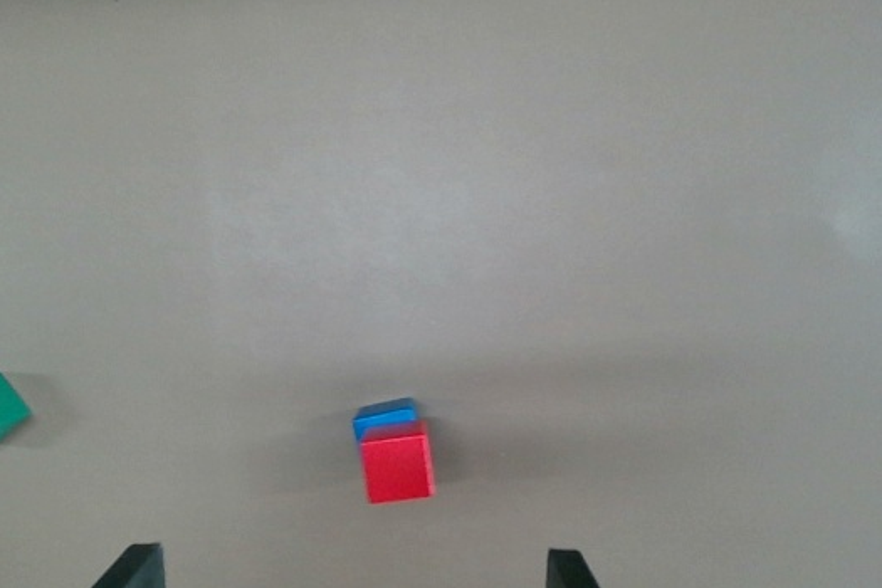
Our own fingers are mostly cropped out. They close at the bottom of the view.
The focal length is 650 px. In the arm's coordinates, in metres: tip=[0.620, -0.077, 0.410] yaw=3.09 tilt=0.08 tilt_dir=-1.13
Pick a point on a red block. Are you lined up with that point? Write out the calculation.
Red block: pixel (397, 464)
Spot straight below the gripper: (406, 372)
Gap right in the picture ~ -0.005 m
Gap up in the picture ~ -0.056 m
Picture right, in the arm's axes = (cos(yaw), sin(yaw)) = (cos(3.09), sin(3.09)) = (-0.999, 0.052)
Picture up, in the arm's axes = (-sin(yaw), cos(yaw)) = (-0.052, -0.999)
Move = gap right * picture right + gap up * picture up = -0.005 * (-0.999, 0.052) + (-0.056) * (-0.052, -0.999) = (0.008, 0.056) m
Goal = tip + move = (0.620, -0.077) + (0.008, 0.056) = (0.628, -0.021) m
Distance to move = sqrt(0.008**2 + 0.056**2) = 0.057 m
Lined up (within 0.02 m)? 0.057 >= 0.02, so no
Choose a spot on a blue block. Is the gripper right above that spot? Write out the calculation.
Blue block: pixel (402, 410)
Spot straight below the gripper: (406, 372)
Gap right in the picture ~ -0.003 m
Gap up in the picture ~ -0.026 m
Picture right, in the arm's axes = (cos(yaw), sin(yaw)) = (cos(3.09), sin(3.09)) = (-0.999, 0.052)
Picture up, in the arm's axes = (-sin(yaw), cos(yaw)) = (-0.052, -0.999)
Move = gap right * picture right + gap up * picture up = -0.003 * (-0.999, 0.052) + (-0.026) * (-0.052, -0.999) = (0.004, 0.026) m
Goal = tip + move = (0.620, -0.077) + (0.004, 0.026) = (0.624, -0.051) m
Distance to move = sqrt(0.004**2 + 0.026**2) = 0.026 m
Lined up (within 0.02 m)? 0.026 >= 0.02, so no
